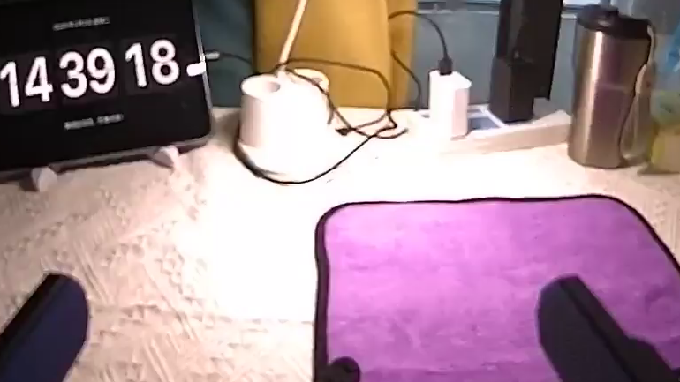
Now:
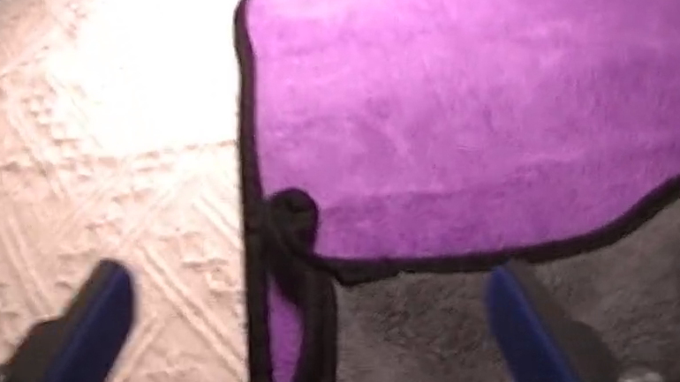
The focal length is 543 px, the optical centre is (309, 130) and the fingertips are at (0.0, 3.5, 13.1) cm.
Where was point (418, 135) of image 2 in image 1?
[428, 335]
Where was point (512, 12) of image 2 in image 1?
[508, 255]
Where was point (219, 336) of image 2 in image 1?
out of view
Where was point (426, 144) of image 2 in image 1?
[432, 341]
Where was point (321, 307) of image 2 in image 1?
out of view
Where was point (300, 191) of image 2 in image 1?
[351, 359]
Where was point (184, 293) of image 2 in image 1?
out of view
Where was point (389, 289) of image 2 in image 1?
out of view
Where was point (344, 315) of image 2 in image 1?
out of view
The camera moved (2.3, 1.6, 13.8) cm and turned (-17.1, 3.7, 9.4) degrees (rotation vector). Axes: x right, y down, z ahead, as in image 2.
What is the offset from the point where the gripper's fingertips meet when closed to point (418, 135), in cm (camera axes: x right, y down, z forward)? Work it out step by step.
Same point in image 1: (428, 335)
Lens distortion: too large to triangulate
Depth by eye: about 21.7 cm
Right of the camera = (x - centre x) * depth / focal length = (418 - 309) * 21.7 / 543 = 4.4 cm
Down from the camera = (y - centre y) * depth / focal length = (135 - 130) * 21.7 / 543 = 0.2 cm
From the fingertips = (right, down, depth) - fingertips = (4.4, 0.2, 21.7) - (0.0, 3.5, 13.1) = (4.4, -3.3, 8.6) cm
Between the fingers? no
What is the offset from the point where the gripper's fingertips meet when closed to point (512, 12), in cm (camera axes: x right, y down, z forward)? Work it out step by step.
Same point in image 1: (508, 255)
Lens distortion: too large to triangulate
Depth by eye: about 27.5 cm
Right of the camera: about 11.0 cm
Down from the camera: about -6.4 cm
From the fingertips = (right, down, depth) - fingertips = (11.0, -6.4, 27.5) - (0.0, 3.5, 13.1) = (11.0, -9.9, 14.4) cm
Between the fingers? no
